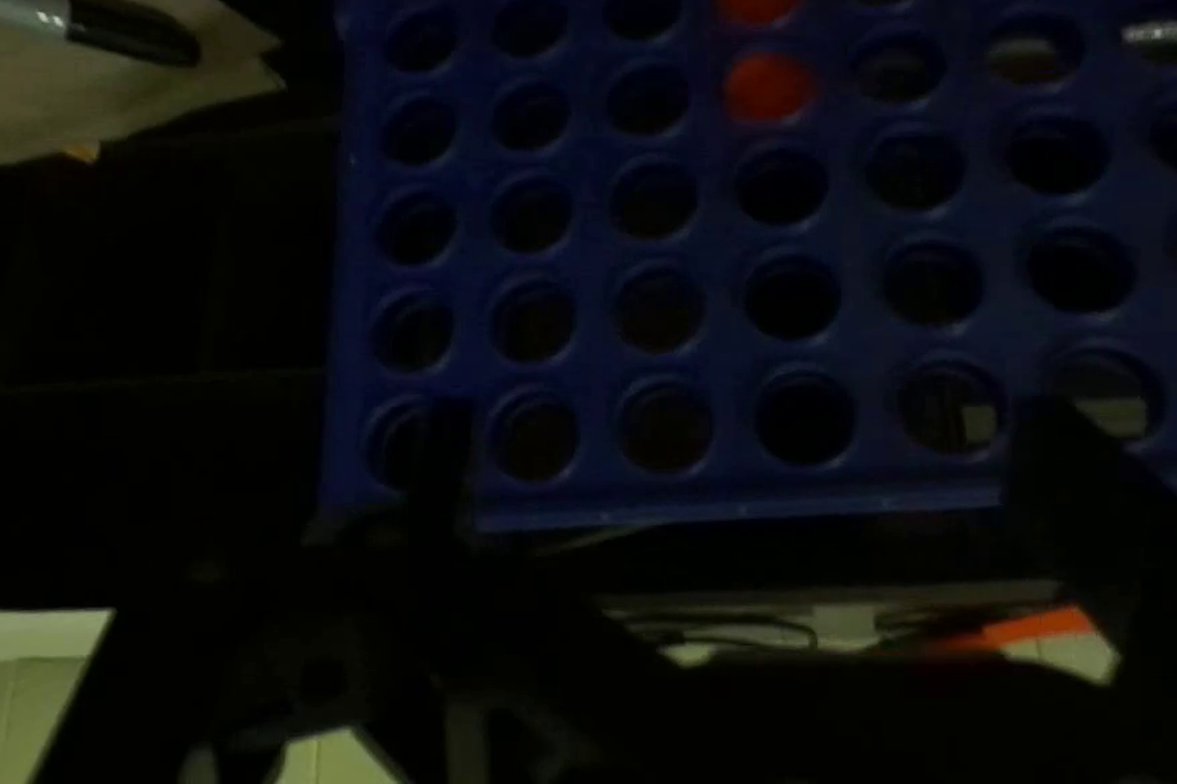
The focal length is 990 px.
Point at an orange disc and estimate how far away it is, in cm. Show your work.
Pixel: (770, 81)
Edges: (725, 86), (816, 86)
Apparent size = 816 − 725 = 91 px
Physical size ≈ 2.5 cm
Distance = focal length × physical size / apparent size = 990 × 2.5 / 91 = 27.2 cm
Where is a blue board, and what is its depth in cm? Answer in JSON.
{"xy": [836, 162], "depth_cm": 26.3}
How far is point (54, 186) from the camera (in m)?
0.553
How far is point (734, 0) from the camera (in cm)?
28.6
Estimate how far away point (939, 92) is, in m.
0.263
